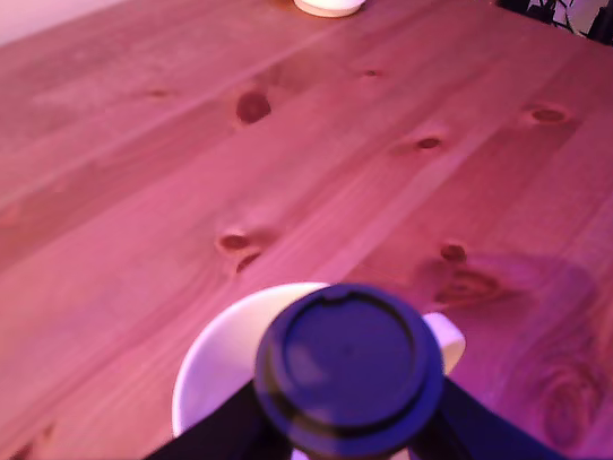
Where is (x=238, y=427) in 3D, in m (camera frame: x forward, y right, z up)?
(0.087, -0.012, -0.034)

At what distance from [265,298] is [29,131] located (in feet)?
0.904

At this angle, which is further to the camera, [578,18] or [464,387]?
[578,18]

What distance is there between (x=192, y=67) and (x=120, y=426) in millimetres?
306

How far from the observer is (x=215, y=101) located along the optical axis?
40.2 cm

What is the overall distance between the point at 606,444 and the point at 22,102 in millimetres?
429

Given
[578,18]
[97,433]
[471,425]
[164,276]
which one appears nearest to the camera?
[471,425]

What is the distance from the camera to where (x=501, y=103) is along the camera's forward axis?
0.413 metres

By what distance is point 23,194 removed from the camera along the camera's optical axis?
1.059 feet

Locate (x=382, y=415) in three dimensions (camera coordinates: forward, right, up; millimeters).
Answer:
(83, 13, -31)

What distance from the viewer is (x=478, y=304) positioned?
0.274m

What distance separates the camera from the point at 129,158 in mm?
350

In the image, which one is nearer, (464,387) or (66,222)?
(464,387)

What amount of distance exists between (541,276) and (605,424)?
0.088m

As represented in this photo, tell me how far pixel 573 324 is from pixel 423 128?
0.601ft

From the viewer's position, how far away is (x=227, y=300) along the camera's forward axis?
0.272m

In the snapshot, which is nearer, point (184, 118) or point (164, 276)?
point (164, 276)

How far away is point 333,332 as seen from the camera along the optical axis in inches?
3.70

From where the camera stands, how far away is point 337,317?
9.6 cm

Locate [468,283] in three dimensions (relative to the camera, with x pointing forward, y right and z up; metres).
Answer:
(0.285, 0.092, -0.030)

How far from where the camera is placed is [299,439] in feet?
0.277

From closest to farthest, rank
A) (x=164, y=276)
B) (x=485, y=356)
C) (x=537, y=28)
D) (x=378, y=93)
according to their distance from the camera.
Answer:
(x=485, y=356)
(x=164, y=276)
(x=378, y=93)
(x=537, y=28)

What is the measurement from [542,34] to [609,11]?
70.1cm
